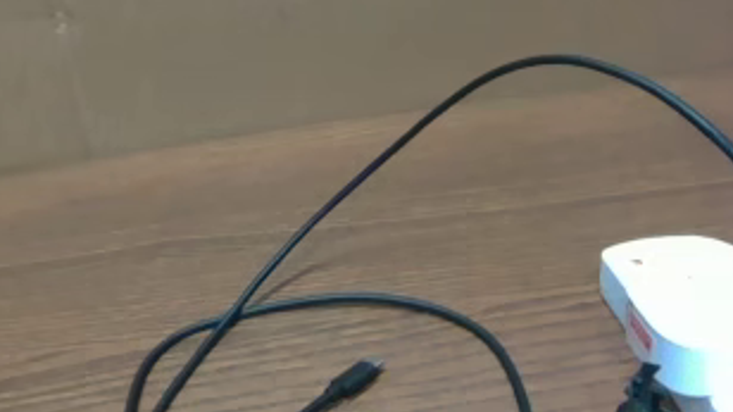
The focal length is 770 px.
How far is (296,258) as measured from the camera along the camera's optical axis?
0.47 m

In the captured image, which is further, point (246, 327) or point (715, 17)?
point (715, 17)

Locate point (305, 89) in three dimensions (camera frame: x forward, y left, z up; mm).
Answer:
(619, 50, 94)

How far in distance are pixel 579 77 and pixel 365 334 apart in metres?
0.33

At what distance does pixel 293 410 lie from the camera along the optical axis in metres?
0.36

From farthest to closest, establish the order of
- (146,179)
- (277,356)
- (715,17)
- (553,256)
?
(715,17)
(146,179)
(553,256)
(277,356)

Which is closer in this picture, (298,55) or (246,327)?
(246,327)

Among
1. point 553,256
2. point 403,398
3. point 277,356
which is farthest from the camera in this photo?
point 553,256

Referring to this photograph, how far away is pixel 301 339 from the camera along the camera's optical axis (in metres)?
0.40

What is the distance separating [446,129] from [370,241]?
15.4 centimetres

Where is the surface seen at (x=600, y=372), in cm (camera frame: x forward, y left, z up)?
(36.6, -10.0, -7.2)

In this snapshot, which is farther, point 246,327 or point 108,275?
point 108,275

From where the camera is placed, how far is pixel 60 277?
0.47 metres

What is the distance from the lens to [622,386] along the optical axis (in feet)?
1.18

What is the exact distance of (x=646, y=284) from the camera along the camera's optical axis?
1.146 ft

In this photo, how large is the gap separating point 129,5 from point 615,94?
375mm

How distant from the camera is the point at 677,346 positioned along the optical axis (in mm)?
310

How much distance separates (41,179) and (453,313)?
368 millimetres

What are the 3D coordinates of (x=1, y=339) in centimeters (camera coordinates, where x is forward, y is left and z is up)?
(41.9, 20.8, -7.7)

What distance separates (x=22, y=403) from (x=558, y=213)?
318 millimetres

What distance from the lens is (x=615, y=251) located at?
397 millimetres

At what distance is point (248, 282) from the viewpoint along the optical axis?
44.9cm

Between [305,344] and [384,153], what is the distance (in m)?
0.18
